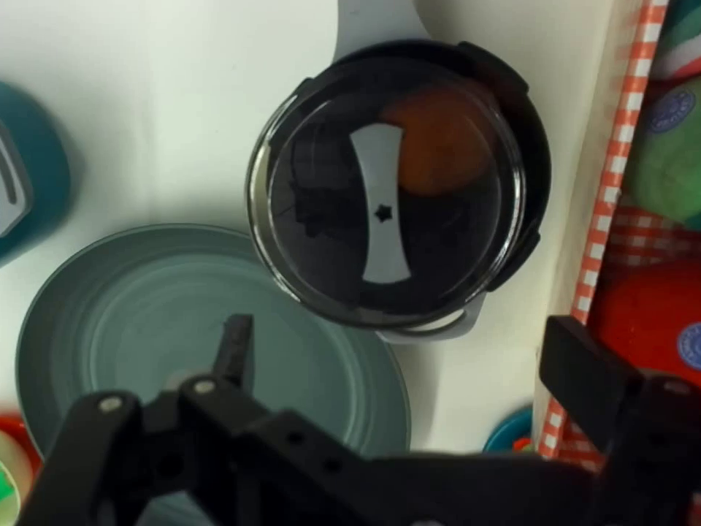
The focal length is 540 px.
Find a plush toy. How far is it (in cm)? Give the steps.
Pixel: (441, 142)
Edge pixels: (432, 87), (459, 187)
Size in the image = √((459 - 432)² + (187 - 87)²) = 104 px
Physical size ≈ 4.0 cm
Distance from the camera = focal length · physical size / size in the image = 540 · 4.0 / 104 = 20.8 cm
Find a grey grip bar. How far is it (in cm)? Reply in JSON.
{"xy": [381, 212], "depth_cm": 21.6}
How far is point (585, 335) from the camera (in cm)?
13.9
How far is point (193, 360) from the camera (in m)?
0.363
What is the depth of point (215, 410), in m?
0.107
